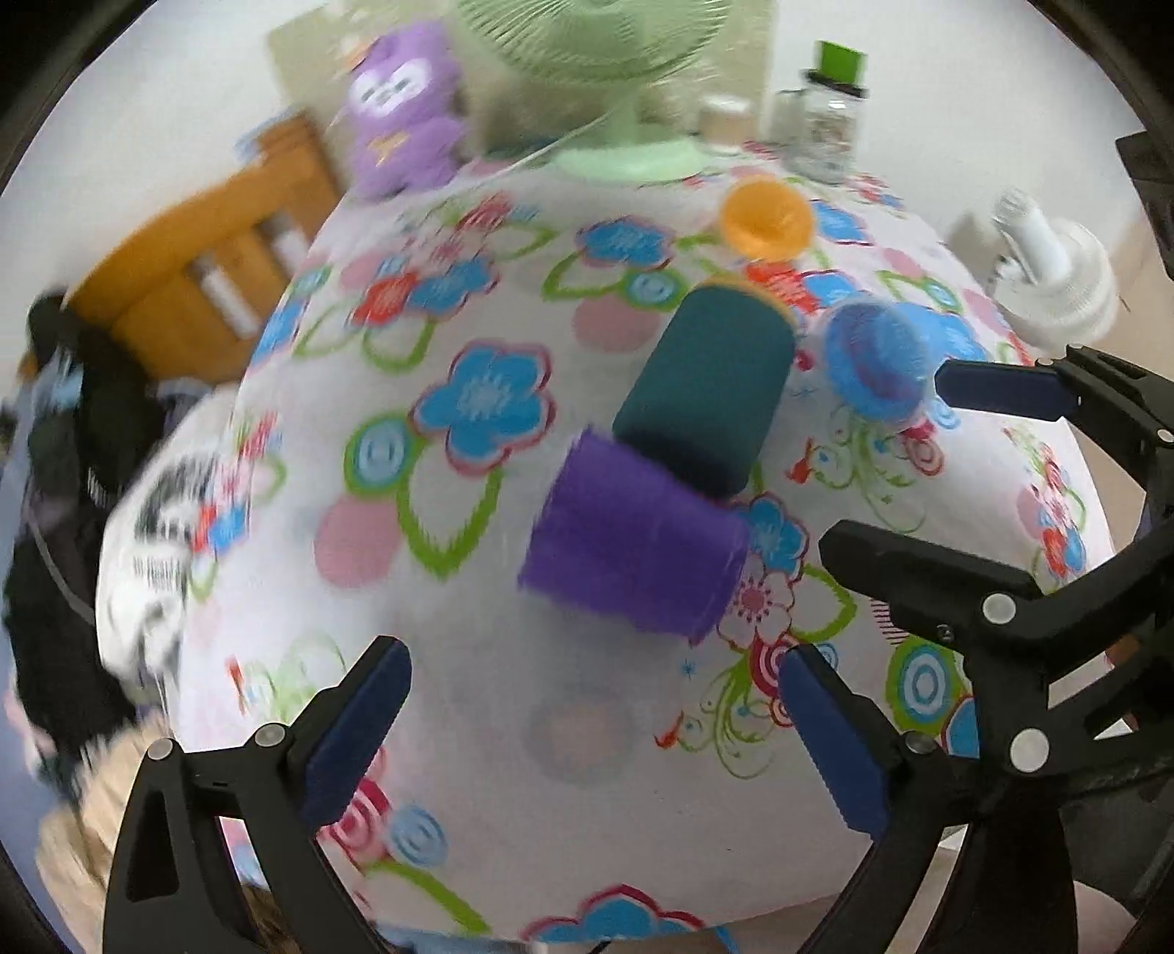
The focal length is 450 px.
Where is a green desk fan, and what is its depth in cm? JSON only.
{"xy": [625, 147], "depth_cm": 36.0}
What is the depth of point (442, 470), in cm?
23.1
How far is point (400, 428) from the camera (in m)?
0.24
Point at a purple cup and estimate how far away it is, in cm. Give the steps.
Pixel: (621, 538)
Endpoints: (610, 613), (671, 474)
Apparent size = sqrt((671 - 610)^2 + (613 - 474)^2) = 152 px
Actual size ≈ 5.4 cm
Depth = focal length * actual size / apparent size = 450 * 5.4 / 152 = 16.0 cm
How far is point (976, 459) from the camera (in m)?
0.22
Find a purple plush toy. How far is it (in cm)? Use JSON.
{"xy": [417, 153], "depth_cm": 34.0}
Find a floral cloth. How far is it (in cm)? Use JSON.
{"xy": [572, 776], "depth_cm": 16.7}
